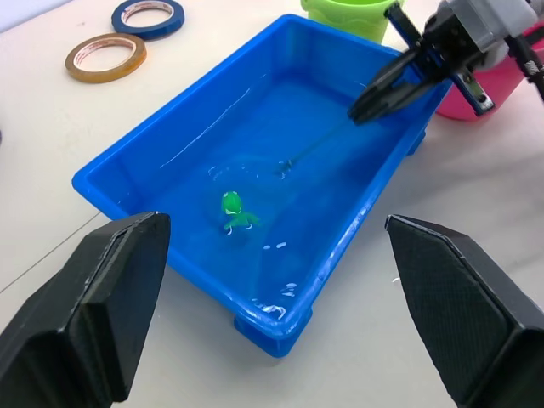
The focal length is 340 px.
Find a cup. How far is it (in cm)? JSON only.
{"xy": [359, 17], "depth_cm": 36.1}
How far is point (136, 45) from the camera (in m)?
0.471
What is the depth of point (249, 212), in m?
0.291
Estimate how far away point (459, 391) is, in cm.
6.7
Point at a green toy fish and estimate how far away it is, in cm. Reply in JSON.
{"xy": [231, 203], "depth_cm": 28.9}
